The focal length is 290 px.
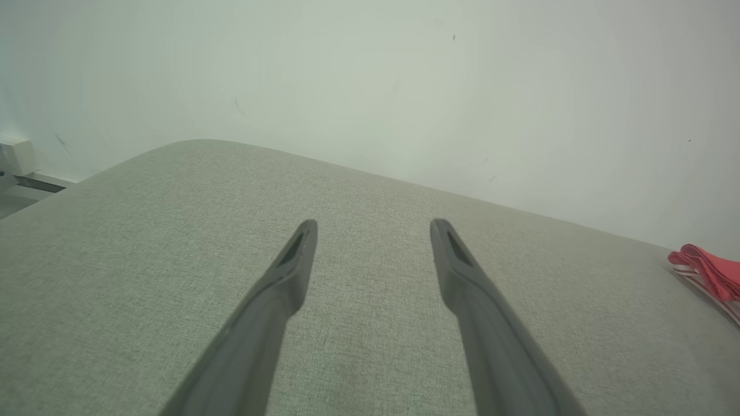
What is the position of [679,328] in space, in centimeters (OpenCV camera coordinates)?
(34.1, 13.2, 28.3)

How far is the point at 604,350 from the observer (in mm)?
235

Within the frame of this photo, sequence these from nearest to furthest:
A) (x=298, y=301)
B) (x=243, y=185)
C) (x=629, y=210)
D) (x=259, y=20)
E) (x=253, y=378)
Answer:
(x=253, y=378) → (x=298, y=301) → (x=243, y=185) → (x=259, y=20) → (x=629, y=210)

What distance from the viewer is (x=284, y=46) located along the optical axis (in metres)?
0.554

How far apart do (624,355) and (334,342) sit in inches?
10.23

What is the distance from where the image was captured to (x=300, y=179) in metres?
0.389

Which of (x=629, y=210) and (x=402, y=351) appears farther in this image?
(x=629, y=210)

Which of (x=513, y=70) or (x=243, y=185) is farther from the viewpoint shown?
(x=513, y=70)

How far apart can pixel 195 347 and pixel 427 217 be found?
10.98 inches

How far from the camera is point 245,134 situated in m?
0.633

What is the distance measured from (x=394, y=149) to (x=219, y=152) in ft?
1.150

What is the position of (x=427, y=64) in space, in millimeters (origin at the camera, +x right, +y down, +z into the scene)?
(112, -278, 551)

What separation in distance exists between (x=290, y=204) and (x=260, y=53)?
1.324 feet

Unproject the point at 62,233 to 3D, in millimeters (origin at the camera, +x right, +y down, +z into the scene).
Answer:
(-268, 21, 231)

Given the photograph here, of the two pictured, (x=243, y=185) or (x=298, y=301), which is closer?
(x=298, y=301)

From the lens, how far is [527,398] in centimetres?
5.0

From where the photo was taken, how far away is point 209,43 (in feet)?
1.829

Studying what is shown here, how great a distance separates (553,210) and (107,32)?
1.053m

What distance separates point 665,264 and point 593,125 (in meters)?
0.301

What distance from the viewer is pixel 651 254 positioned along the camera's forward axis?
457 mm

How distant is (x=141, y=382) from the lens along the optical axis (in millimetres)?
151

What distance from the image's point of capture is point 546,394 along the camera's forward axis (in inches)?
1.96

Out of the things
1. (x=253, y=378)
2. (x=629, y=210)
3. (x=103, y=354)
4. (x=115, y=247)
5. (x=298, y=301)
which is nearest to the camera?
(x=253, y=378)
